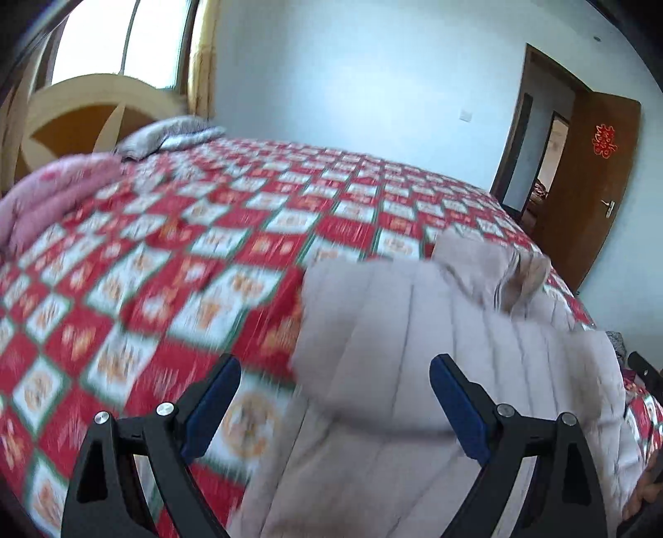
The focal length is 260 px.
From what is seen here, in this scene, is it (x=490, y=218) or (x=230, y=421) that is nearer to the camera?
(x=230, y=421)

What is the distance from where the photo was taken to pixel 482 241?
0.31 meters

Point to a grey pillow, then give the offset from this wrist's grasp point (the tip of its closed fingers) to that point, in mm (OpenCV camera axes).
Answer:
[167,130], offset (-827, -800, 765)

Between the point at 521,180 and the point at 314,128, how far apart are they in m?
3.25

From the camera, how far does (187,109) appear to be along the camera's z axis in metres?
1.25

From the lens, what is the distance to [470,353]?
9.13 inches

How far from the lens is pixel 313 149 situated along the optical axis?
1.08 meters

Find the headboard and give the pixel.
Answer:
[83, 111]

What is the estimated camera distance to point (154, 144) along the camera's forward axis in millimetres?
832

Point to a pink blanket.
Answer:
(49, 194)

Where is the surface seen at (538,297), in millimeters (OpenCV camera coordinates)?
(354, 23, 338)

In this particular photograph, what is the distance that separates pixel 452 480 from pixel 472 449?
0.378ft

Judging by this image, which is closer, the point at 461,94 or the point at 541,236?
the point at 461,94

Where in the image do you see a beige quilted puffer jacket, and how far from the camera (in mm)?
[414,364], 211 mm

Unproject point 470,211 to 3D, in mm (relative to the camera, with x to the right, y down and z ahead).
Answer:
(426, -229, 693)

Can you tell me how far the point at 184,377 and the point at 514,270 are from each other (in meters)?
0.39

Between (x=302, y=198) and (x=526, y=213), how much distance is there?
4.34m

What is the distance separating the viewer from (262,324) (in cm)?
25.3

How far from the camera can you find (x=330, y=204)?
1.686ft

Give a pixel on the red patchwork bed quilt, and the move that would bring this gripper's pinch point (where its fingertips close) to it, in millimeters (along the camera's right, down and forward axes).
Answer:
(165, 265), offset (-244, -63, 182)

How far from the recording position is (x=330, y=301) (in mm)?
238

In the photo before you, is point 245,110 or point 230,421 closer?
point 230,421
